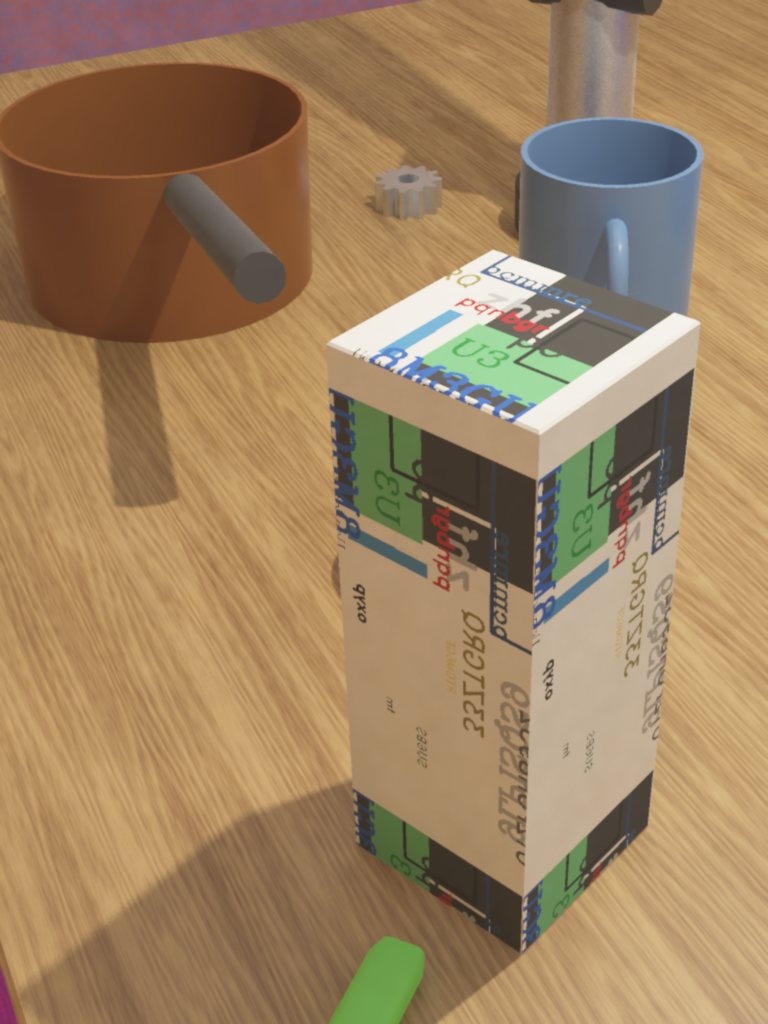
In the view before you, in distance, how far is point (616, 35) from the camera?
0.82 metres

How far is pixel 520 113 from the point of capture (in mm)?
1065

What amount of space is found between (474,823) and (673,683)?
14.7 centimetres

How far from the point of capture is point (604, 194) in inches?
27.58

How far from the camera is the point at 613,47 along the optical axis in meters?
0.82

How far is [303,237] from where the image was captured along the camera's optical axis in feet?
2.76

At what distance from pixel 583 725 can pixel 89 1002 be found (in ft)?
0.58

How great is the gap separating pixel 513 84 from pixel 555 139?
1.215 ft

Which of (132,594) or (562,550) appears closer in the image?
(562,550)

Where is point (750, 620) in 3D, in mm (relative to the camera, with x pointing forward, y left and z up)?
(609, -148, -44)

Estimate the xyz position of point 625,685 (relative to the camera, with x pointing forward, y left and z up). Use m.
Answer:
(0.461, -0.074, -0.053)

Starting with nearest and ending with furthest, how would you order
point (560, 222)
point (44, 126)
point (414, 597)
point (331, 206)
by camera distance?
point (414, 597)
point (560, 222)
point (44, 126)
point (331, 206)

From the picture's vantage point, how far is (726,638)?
0.60 meters

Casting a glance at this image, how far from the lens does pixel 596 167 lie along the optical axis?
0.78m

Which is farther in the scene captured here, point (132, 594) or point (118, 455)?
point (118, 455)

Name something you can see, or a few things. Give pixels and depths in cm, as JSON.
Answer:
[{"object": "mug", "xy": [613, 216], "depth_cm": 70.6}, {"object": "pot", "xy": [131, 227], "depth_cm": 77.0}]

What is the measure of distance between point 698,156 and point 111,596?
347 mm

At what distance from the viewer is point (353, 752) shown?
492mm
